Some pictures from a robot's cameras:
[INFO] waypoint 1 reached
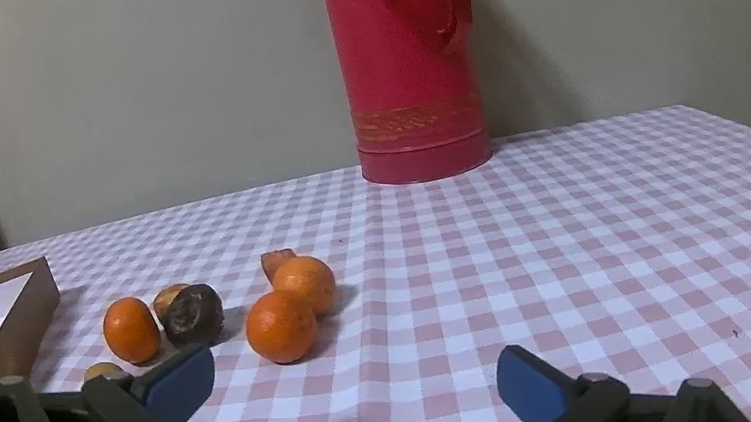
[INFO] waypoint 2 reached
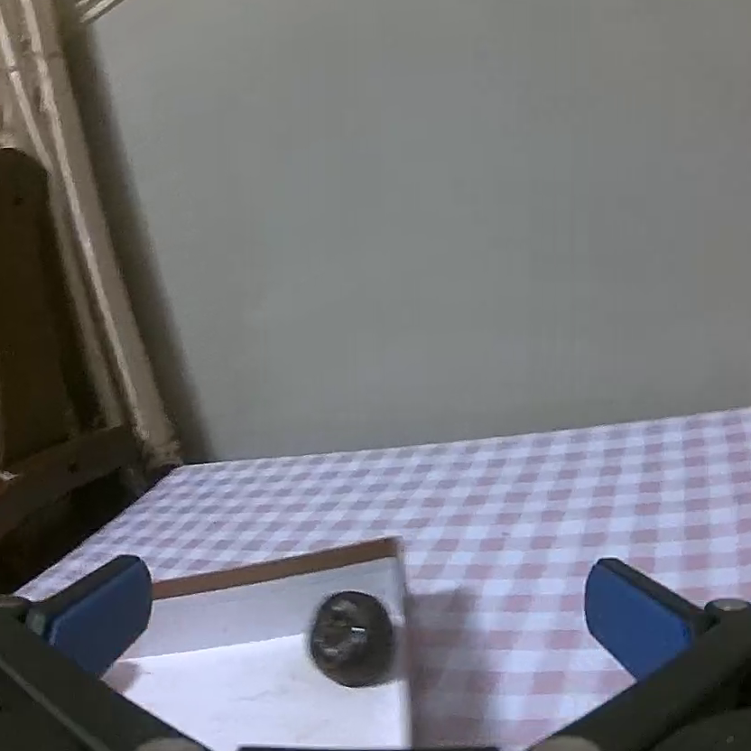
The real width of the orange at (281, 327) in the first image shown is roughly 3.7cm.
